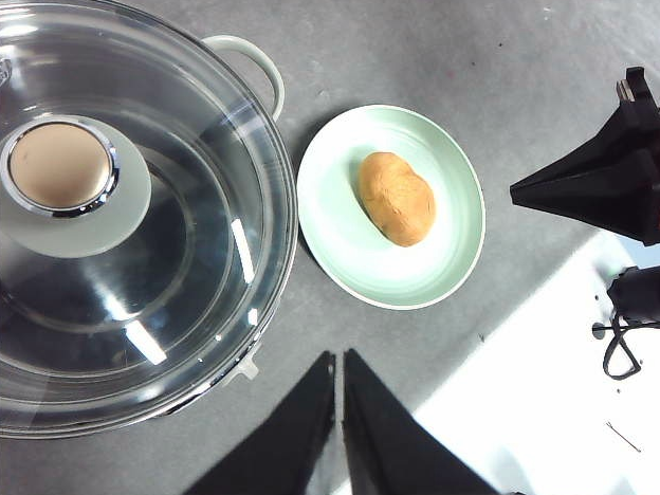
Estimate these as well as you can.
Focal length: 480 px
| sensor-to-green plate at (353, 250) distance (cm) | 46.8 |
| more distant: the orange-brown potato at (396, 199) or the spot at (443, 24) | spot at (443, 24) |
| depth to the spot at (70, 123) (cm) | 21.8 |
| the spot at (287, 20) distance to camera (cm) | 49.1 |
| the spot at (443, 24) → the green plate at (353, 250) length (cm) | 29.9 |
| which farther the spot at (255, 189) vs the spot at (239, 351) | spot at (255, 189) |
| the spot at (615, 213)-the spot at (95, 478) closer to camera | spot at (615, 213) |
